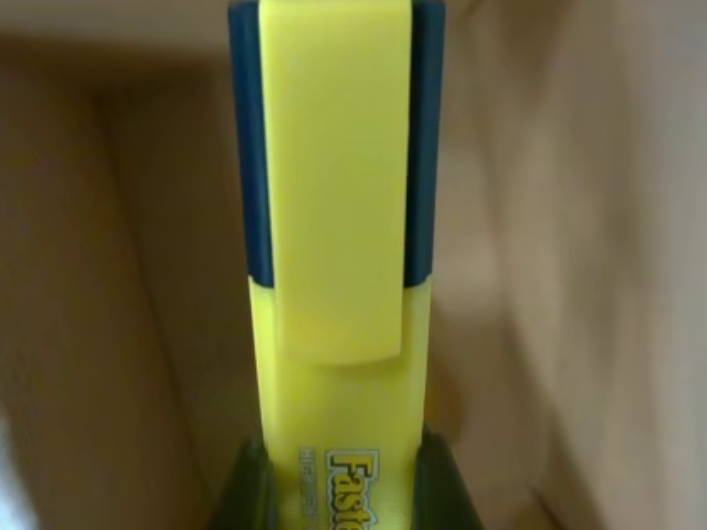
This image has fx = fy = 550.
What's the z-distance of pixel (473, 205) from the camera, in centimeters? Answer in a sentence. The depth of pixel (473, 205) is 20.0 centimeters.
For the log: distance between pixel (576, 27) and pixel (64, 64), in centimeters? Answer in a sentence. The segment joining pixel (576, 27) and pixel (64, 64) has a length of 17.5 centimeters.
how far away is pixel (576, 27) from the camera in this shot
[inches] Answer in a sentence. In camera coordinates, pixel (576, 27) has a depth of 7.4 inches.
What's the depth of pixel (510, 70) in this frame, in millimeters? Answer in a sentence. The camera sees pixel (510, 70) at a depth of 190 millimeters.
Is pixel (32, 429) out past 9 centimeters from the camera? Yes.
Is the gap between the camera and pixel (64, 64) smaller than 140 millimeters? No.
